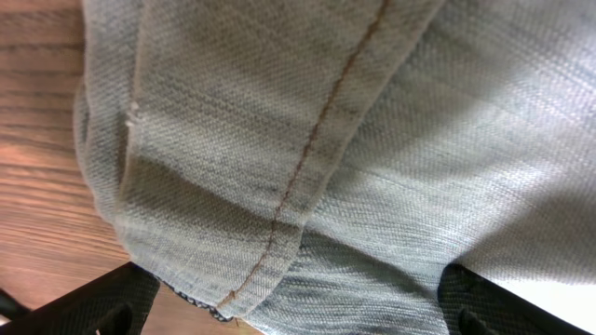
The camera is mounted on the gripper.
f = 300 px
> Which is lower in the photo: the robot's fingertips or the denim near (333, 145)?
the robot's fingertips
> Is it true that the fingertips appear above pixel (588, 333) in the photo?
yes
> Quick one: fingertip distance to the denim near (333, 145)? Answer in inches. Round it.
2 inches
